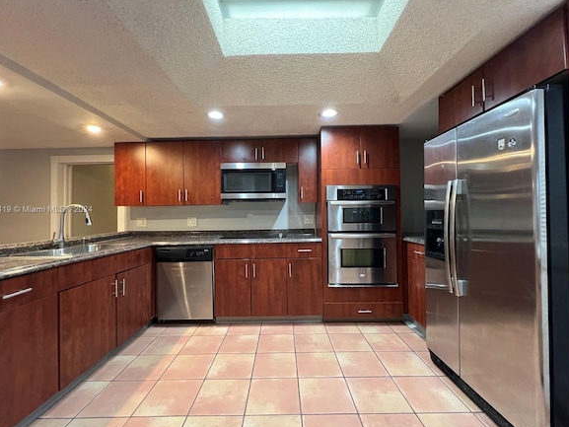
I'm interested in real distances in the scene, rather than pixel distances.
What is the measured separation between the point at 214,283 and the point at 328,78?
2.24 meters

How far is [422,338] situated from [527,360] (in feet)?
4.65

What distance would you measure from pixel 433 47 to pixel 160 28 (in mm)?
1414

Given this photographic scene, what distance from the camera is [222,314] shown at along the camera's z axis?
3.09 metres

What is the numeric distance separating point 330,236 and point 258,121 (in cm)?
134

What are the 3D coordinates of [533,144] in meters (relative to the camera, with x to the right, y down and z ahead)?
(1.10, -0.30, 1.31)

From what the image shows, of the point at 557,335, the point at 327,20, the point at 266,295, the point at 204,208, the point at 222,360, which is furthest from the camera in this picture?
the point at 204,208

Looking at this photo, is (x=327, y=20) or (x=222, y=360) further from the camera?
(x=222, y=360)

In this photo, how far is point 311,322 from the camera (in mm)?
3112

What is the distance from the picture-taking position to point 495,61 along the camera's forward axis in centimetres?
165

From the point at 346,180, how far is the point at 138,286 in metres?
2.27

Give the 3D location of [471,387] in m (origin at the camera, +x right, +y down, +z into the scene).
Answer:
(1.10, 1.02, 1.75)

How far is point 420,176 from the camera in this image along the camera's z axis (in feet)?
12.3

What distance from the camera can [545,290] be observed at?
1.30m

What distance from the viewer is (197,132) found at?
10.2 feet

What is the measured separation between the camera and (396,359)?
231 cm

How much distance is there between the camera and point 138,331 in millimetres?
2805

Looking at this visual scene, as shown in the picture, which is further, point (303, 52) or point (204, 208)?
point (204, 208)

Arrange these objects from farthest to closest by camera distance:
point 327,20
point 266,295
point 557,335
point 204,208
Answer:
1. point 204,208
2. point 266,295
3. point 327,20
4. point 557,335

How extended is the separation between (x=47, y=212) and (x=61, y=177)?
0.52 m

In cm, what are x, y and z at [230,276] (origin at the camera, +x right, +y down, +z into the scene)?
(-57, 66, 309)

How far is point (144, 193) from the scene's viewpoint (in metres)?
3.38

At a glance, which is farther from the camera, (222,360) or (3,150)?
(3,150)
